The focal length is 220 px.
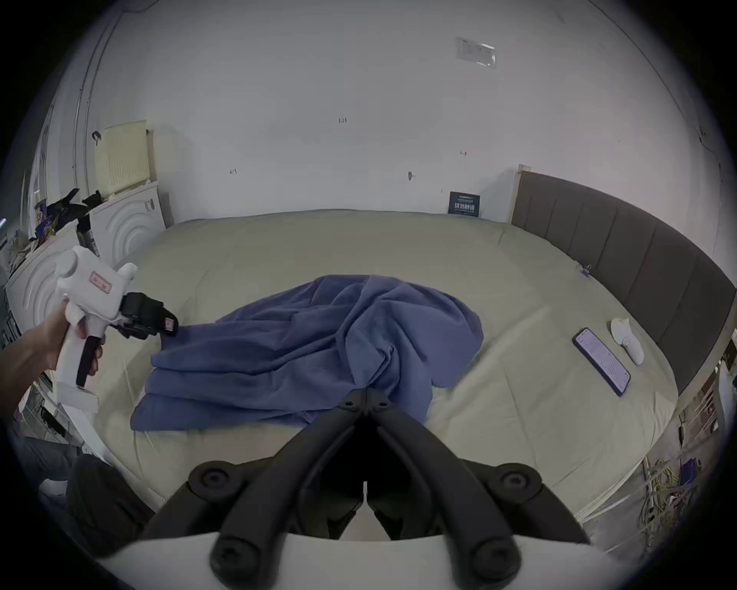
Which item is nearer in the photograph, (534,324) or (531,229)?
(534,324)

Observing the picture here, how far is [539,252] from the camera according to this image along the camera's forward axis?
23.35 inches

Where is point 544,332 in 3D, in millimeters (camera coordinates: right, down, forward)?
(327, 68, 318)

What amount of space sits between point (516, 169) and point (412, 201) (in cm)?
63.7

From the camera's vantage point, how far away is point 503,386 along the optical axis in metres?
0.24

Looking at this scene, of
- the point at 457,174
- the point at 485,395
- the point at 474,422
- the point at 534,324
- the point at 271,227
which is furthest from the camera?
the point at 457,174

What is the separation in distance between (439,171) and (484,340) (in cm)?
96.1

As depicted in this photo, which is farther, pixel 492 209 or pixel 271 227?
pixel 492 209

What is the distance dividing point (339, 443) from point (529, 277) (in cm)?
59.5

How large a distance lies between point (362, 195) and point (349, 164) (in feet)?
0.56

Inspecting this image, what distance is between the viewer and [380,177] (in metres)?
0.99

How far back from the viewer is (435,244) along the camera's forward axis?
0.63 meters

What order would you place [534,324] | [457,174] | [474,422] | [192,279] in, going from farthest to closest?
[457,174] → [192,279] → [534,324] → [474,422]

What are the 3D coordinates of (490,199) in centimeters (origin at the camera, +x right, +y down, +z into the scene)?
(66.9, -52.3, 100.3)

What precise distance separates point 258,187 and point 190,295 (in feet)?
2.89

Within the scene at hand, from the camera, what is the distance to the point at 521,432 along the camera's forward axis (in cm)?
18.9

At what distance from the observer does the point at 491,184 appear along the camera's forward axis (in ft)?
3.14

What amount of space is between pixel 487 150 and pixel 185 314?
4.460 feet

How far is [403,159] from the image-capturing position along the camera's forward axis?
0.93 meters

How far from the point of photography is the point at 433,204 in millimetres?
1049

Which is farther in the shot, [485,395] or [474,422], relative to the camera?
[485,395]

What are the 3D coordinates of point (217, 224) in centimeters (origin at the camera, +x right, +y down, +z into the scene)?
(-78.0, -36.6, 91.5)

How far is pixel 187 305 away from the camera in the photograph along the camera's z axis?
36.0cm
